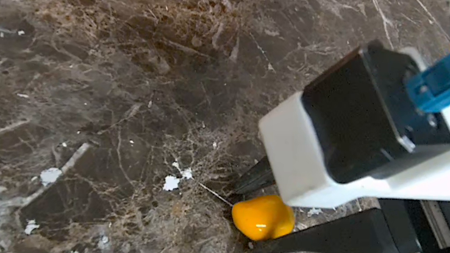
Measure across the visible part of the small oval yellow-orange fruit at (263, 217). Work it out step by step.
Real span ~ 3.4 cm
Edges: (235, 225), (292, 211)
Span in the image = sqrt((292 - 235)**2 + (225 - 211)**2) = 59 px
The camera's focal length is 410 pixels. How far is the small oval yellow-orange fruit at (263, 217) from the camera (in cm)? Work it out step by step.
Depth = focal length * real span / span in the image = 410 * 3.4 / 59 = 23.6 cm
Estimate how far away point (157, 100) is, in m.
0.238
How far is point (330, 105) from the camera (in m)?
0.118
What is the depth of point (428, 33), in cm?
51.9
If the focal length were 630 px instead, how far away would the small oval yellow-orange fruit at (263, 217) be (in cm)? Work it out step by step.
Depth = focal length * real span / span in the image = 630 * 3.4 / 59 = 36.3 cm
